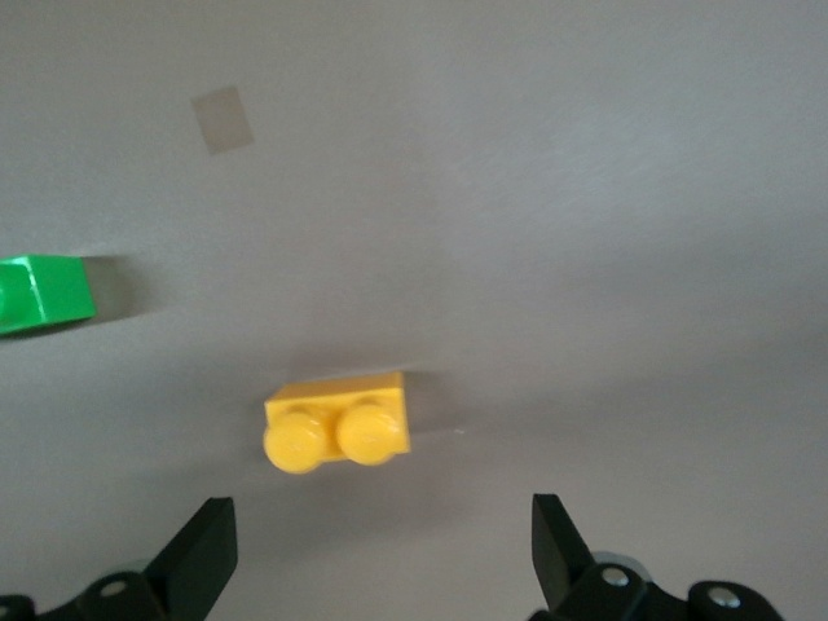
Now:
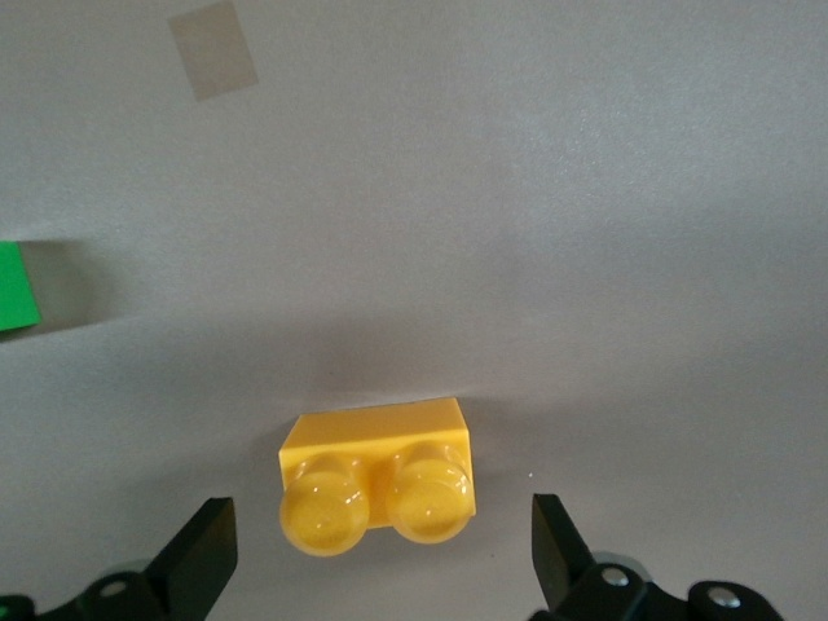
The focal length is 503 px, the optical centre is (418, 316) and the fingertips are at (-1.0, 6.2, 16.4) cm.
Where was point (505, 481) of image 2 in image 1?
[438, 434]
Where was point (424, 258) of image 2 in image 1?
[375, 266]
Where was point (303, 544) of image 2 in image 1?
[279, 459]
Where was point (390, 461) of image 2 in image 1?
[344, 410]
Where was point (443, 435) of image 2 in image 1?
[382, 392]
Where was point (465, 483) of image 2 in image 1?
[396, 425]
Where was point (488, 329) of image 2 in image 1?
[424, 320]
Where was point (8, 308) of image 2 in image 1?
[72, 305]
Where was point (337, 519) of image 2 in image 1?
[303, 443]
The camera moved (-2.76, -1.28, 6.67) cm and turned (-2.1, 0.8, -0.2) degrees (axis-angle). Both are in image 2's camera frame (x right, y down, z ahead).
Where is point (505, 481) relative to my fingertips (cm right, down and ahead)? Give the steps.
Same point in image 1: (438, 434)
Lens distortion: small
Corrected for the turn = (438, 434) rotated by (2.1, -0.8, 0.2) degrees = (430, 415)
Disparity in x = 430 - 505 = -75 px
Pixels from centre = 430 - 418 = 12 px
Depth = (focal length * move right - pixels from centre * move ahead) / disparity = (503 * (-2.76) - 12 * 6.67) / (-75) = (-1388.28 - 80.04) / (-75) = -1468.32 / (-75) = 19.6 cm
Right of the camera = (x - centre x) * depth / focal length = (505 - 418) * 19.6 / 503 = 3.4 cm
Down from the camera = (y - centre y) * depth / focal length = (481 - 316) * 19.6 / 503 = 6.4 cm
From the fingertips = (right, down, depth) - fingertips = (3.4, 6.4, 19.6) - (-1.0, 6.2, 16.4) = (4.4, 0.2, 3.2) cm
Would the fingertips close on that exact spot? no
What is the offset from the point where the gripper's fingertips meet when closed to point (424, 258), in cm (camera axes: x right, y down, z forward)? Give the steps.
Same point in image 1: (375, 266)
Lens distortion: small
Corrected for the turn = (375, 266) rotated by (2.1, -0.8, 0.2) degrees = (368, 247)
Disparity in x = 368 - 424 = -56 px
Pixels from centre = 368 - 418 = -50 px
Depth = (focal length * move right - pixels from centre * move ahead) / disparity = (503 * (-2.76) - (-50) * 6.67) / (-56) = (-1388.28 - (-333.5)) / (-56) = -1054.78 / (-56) = 18.8 cm
Right of the camera = (x - centre x) * depth / focal length = (424 - 418) * 18.8 / 503 = 0.2 cm
Down from the camera = (y - centre y) * depth / focal length = (258 - 316) * 18.8 / 503 = -2.2 cm
From the fingertips = (right, down, depth) - fingertips = (0.2, -2.2, 18.8) - (-1.0, 6.2, 16.4) = (1.2, -8.4, 2.4) cm
Would the fingertips close on that exact spot? no
